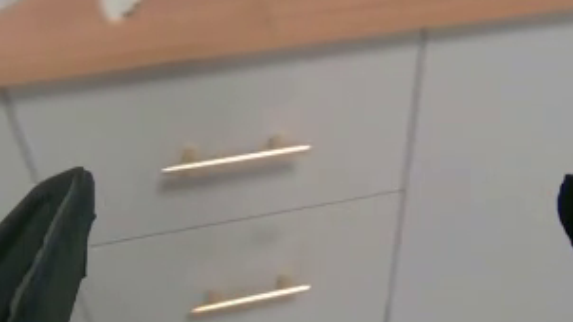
<question>Judge whether pixel (99, 78) lies more than 30 cm away from the camera.
A. Yes
B. No</question>
<answer>A</answer>
<question>From where this photo was taken, how far away is pixel (226, 29)?
A. 58.0 cm
B. 114.2 cm</question>
<answer>A</answer>
<question>Compute the depth of pixel (344, 89) in camera coordinates.
A. 207.6 cm
B. 64.5 cm
C. 115.7 cm
D. 372.5 cm</question>
<answer>B</answer>
<question>How far is pixel (480, 112) from pixel (16, 150)?
A. 49.4 cm
B. 79.0 cm</question>
<answer>A</answer>
<question>Camera-to-pixel (16, 150) range?
A. 178.0 cm
B. 102.7 cm
C. 59.2 cm</question>
<answer>C</answer>
<question>Range to pixel (88, 2)?
A. 132.2 cm
B. 62.8 cm
C. 91.1 cm</question>
<answer>B</answer>
